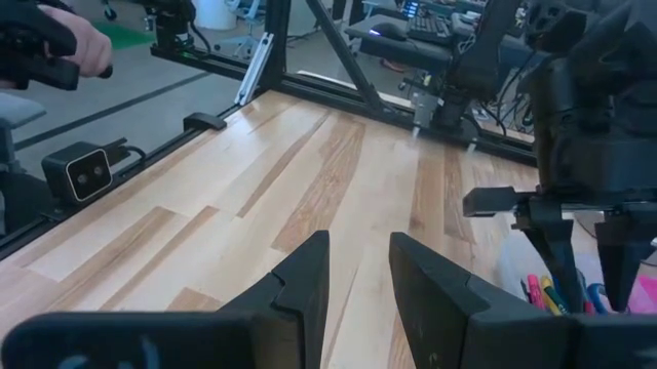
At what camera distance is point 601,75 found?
0.237m

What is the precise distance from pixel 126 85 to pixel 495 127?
279.2cm

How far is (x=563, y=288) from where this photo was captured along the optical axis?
0.270m

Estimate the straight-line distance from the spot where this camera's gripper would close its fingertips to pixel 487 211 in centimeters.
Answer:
19.5

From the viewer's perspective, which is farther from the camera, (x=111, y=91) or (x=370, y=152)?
(x=111, y=91)

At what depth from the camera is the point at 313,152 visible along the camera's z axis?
51.2 centimetres

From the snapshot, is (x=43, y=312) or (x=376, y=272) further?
(x=376, y=272)

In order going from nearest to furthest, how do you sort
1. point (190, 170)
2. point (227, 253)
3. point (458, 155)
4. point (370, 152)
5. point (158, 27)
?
point (227, 253), point (190, 170), point (370, 152), point (458, 155), point (158, 27)

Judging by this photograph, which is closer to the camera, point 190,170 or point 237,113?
point 190,170

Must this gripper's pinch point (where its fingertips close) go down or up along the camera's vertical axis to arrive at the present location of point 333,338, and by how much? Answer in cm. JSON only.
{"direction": "down", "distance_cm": 10.4}

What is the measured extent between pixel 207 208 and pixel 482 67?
0.484m

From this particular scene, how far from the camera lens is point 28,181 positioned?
0.757 meters

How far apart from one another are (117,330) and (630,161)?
12.00 inches

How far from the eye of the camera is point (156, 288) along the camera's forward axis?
0.274 metres

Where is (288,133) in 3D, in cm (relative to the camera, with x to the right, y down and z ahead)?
(-6.5, -8.7, 54.4)

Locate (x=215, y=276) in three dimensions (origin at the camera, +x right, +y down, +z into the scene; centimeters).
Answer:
(-10.1, 7.9, 29.5)

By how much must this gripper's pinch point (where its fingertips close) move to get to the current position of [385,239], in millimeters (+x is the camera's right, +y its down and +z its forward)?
(53, 41, 269)

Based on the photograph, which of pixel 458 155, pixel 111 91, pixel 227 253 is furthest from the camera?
pixel 111 91

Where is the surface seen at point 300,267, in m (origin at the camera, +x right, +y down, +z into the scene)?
(-0.007, 0.019, 0.078)

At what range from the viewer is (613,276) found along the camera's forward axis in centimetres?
26.4

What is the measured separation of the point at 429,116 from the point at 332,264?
42.1 centimetres

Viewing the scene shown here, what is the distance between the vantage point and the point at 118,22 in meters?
3.923

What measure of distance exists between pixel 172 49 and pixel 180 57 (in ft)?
0.069

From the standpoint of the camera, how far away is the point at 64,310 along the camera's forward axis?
0.245m

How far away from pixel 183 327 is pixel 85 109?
2.711 metres

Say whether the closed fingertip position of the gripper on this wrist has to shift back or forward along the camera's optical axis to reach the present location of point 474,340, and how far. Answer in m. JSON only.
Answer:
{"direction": "back", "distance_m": 0.053}

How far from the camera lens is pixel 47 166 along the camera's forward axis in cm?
29.8
